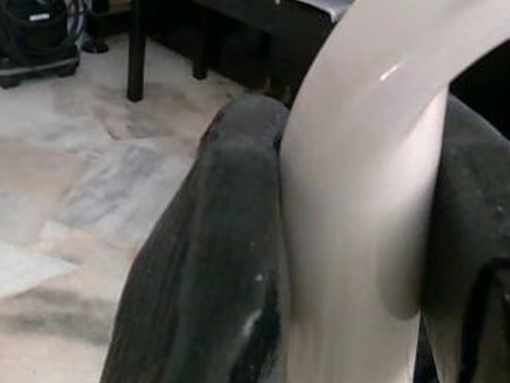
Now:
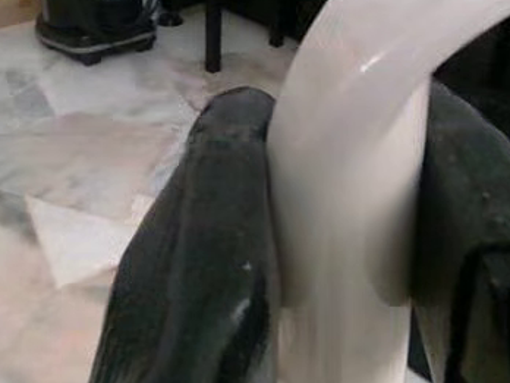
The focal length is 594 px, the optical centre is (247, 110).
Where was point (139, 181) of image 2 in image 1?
[51, 206]
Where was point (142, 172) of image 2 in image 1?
[55, 197]
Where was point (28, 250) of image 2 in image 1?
out of view
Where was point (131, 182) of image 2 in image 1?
[42, 208]
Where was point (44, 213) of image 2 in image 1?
out of view
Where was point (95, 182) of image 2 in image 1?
[4, 207]
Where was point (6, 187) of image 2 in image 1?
out of view
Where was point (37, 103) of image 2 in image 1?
out of view
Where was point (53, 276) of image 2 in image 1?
out of view
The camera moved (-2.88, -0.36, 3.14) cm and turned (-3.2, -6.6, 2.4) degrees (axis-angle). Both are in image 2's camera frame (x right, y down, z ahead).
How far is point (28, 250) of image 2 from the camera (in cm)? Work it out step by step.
Match in image 1: out of view, so can't triangulate
Depth by eye ≈ 103.9 cm
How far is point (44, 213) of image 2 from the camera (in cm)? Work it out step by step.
Match in image 1: out of view, so can't triangulate
Depth by eye ≈ 111.6 cm
